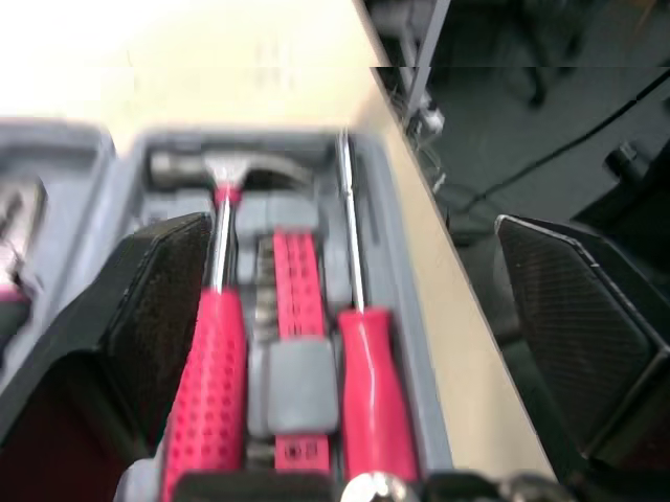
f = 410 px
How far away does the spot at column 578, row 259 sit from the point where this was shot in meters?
0.068 m.
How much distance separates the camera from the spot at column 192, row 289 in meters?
0.085 m.
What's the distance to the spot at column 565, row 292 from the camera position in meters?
0.071 m.
